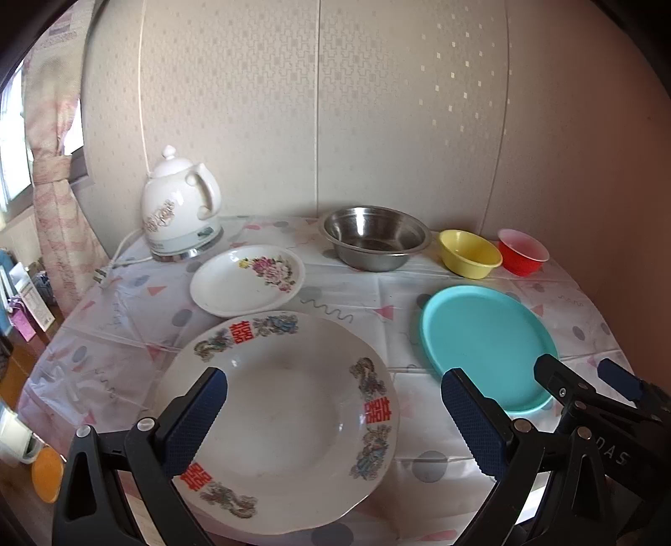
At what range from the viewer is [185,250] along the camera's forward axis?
389 millimetres

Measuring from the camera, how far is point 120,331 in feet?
0.84

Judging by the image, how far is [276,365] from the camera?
0.770ft

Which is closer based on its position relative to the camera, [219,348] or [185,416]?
[185,416]

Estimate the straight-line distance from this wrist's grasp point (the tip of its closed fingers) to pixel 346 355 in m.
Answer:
0.10

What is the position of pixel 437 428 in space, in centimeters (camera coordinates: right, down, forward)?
(9.1, 11.9, 19.2)

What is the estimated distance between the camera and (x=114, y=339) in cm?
24.4

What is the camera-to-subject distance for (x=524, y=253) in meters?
0.42

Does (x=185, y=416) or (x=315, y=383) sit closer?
(x=185, y=416)

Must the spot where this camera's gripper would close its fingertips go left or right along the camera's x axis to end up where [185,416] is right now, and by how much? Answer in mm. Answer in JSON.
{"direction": "left", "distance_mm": 50}

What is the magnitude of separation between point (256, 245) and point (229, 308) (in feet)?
0.39

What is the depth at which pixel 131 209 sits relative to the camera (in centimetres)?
48.2

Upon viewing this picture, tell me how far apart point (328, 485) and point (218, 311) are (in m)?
0.23

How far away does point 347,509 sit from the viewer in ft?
0.39

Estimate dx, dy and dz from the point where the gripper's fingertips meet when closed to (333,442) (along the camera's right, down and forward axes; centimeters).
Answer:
(0.0, 8.6, 5.4)

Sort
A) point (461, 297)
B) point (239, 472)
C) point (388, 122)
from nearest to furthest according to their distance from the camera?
point (239, 472) → point (461, 297) → point (388, 122)

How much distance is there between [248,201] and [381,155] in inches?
11.34

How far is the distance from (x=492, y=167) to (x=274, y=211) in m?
0.49

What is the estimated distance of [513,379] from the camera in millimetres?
226

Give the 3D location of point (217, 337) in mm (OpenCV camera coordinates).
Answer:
(-112, 43, 228)

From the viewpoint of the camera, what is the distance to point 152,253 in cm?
39.3

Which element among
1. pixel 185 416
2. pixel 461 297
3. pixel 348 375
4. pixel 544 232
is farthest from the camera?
pixel 544 232

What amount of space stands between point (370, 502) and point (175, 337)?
0.27 metres

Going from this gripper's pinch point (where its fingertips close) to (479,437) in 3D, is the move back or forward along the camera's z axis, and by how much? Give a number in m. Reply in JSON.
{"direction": "back", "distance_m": 0.062}

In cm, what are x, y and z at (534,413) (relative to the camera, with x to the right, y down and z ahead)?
(21.4, 12.8, 18.9)

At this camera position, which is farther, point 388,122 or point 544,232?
point 544,232

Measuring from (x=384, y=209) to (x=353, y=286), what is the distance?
0.18 metres
